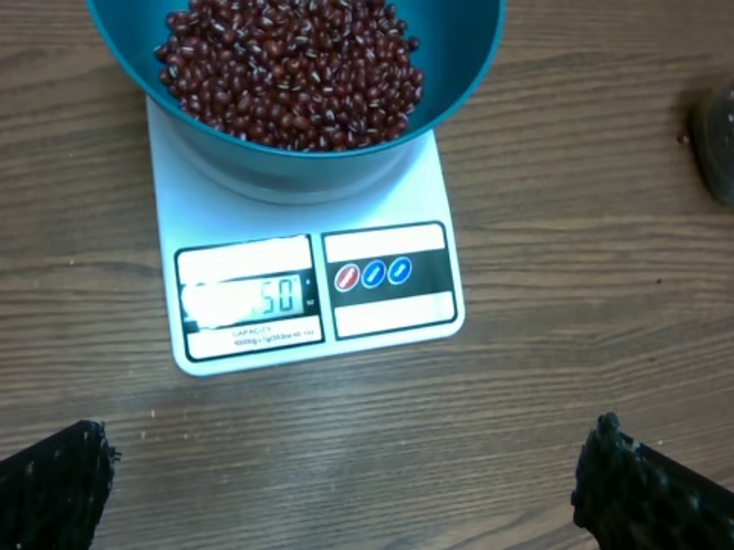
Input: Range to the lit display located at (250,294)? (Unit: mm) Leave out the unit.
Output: 247
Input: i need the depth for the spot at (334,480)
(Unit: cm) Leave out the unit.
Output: 25
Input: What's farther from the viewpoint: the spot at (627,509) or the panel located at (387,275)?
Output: panel located at (387,275)
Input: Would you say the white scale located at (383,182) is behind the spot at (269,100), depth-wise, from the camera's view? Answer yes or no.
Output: yes
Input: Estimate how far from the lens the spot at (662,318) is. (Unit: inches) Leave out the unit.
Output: 12
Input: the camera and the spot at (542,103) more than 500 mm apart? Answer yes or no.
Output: no
